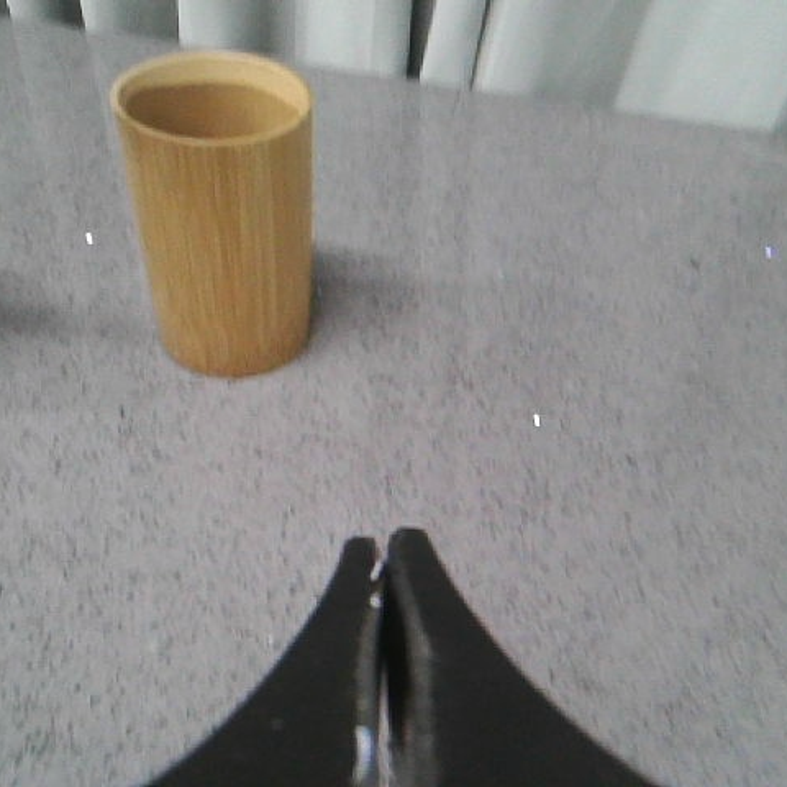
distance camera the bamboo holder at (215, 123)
Approximately 375mm.
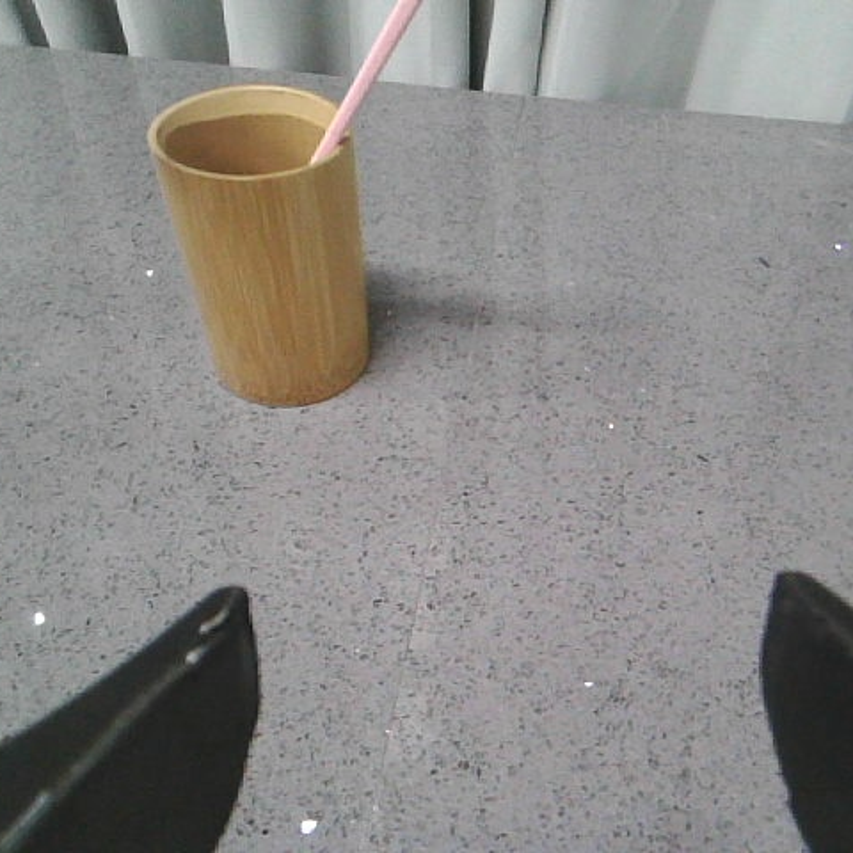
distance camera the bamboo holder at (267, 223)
Approximately 355mm.
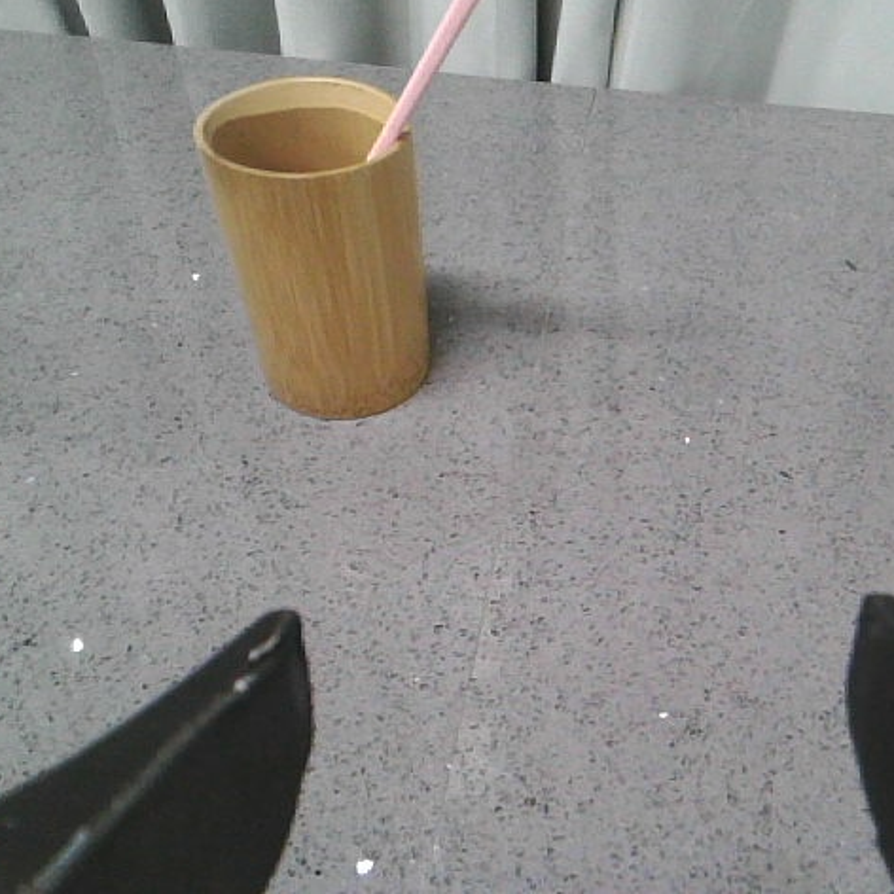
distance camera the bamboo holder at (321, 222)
Approximately 355mm.
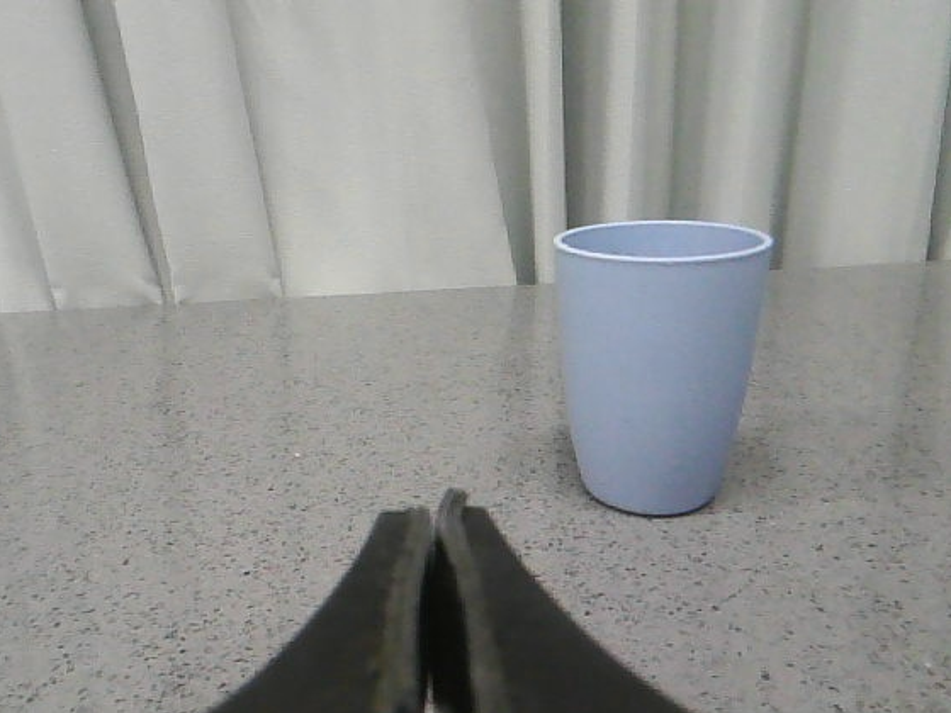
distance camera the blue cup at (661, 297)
Approximately 286mm.
